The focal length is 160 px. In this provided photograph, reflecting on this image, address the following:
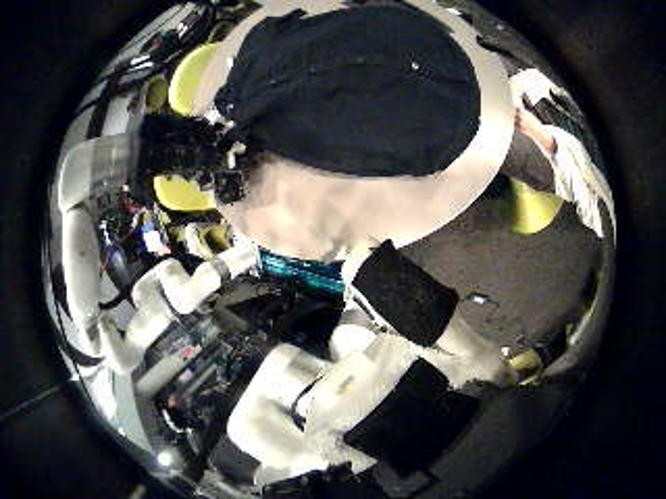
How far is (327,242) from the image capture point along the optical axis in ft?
1.102

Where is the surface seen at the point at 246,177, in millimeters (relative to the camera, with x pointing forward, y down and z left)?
(356, -174, 208)

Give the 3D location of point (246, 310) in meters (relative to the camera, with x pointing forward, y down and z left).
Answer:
(0.443, 0.208, 0.257)

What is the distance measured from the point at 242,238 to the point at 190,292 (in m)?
0.257

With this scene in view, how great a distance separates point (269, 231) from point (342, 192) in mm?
222

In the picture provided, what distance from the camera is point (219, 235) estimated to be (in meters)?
1.536

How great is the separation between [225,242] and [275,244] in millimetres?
1590

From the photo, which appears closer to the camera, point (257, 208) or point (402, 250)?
point (257, 208)

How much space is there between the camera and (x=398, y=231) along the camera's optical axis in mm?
266

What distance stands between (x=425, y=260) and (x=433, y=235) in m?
0.186

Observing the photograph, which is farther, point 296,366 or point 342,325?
point 342,325

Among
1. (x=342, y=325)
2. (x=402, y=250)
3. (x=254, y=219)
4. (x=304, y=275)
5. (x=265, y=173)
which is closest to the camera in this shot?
(x=342, y=325)

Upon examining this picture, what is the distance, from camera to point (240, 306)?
457 mm

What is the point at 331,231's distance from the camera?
0.322 m

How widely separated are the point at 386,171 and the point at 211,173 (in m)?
0.284

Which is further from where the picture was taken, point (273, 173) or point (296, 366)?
point (273, 173)

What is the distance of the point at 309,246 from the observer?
361mm

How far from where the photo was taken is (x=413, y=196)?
23.3cm

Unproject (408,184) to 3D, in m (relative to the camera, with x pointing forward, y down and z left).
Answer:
(0.228, -0.100, -0.132)

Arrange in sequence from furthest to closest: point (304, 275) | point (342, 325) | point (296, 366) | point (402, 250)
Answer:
point (402, 250), point (304, 275), point (342, 325), point (296, 366)

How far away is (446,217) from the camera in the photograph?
221 millimetres

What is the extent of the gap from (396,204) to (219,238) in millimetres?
1863

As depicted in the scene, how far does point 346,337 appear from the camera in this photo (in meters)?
0.249
